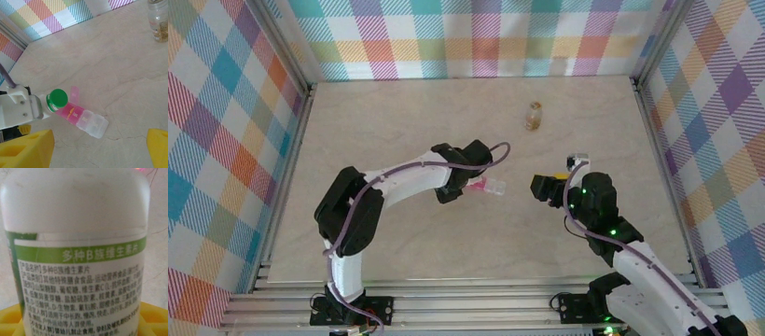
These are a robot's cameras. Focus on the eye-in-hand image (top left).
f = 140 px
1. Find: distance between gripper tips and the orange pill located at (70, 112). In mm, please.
It measures 221 millimetres.
